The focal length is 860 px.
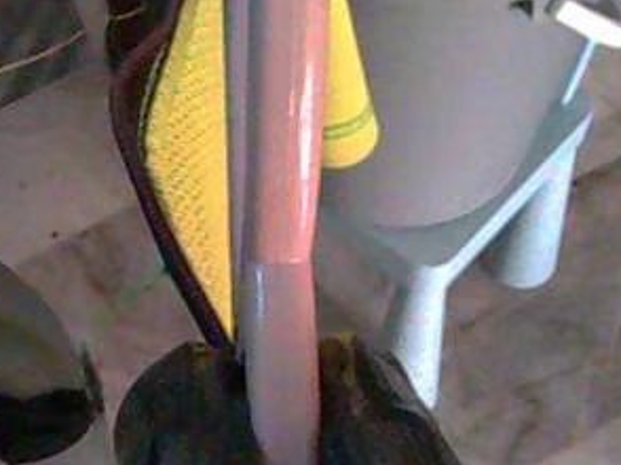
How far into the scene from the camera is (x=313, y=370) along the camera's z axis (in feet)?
0.255

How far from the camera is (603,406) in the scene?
3.290ft

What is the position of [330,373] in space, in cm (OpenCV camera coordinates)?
(0.2, 1.4, 8.2)

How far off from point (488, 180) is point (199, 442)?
748mm

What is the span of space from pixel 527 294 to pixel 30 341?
697 mm

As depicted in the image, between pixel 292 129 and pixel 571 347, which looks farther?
pixel 571 347

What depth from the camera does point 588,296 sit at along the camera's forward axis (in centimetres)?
108.5

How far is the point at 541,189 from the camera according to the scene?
3.186 feet

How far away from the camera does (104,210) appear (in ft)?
3.863

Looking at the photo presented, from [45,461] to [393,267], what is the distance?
1.220 feet

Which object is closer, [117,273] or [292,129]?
[292,129]

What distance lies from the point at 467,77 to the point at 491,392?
48.0cm

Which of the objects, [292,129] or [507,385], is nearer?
[292,129]

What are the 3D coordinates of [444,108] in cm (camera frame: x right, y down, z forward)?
(10.0, -9.3, 68.2)

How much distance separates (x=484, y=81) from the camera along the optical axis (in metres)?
0.657

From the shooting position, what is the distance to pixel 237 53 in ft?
0.278

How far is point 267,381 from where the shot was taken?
0.076 meters

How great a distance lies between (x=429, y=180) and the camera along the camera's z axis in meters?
0.768

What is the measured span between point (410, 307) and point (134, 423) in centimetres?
79.0

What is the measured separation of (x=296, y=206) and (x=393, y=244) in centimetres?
73.4

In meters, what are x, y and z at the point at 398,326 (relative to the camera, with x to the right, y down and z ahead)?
(0.087, 0.097, 0.886)
